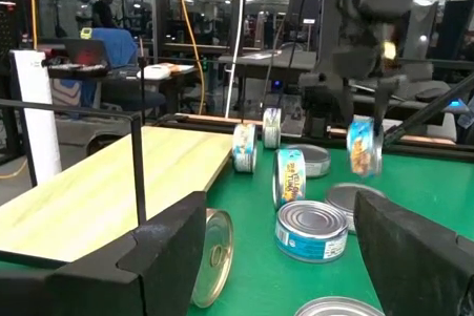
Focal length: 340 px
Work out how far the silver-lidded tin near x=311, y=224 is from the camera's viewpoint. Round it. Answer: Its depth is about 38 cm.
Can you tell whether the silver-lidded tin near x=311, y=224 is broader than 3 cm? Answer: Yes
